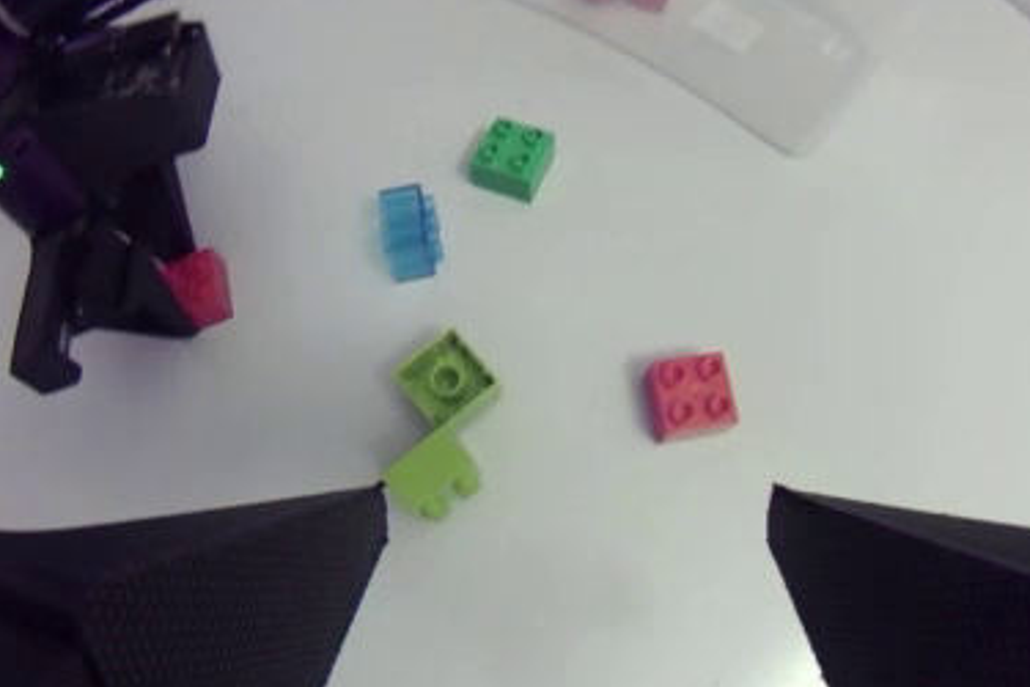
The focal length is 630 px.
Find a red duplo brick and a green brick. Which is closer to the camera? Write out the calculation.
Red duplo brick: at (693, 402), depth ≈ 25.2 cm
Green brick: at (515, 152), depth ≈ 28.6 cm
Depths: 25.2 < 28.6
Closer to the camera: red duplo brick
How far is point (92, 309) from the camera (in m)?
0.166
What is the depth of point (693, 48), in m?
0.301
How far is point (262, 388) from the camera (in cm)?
25.9
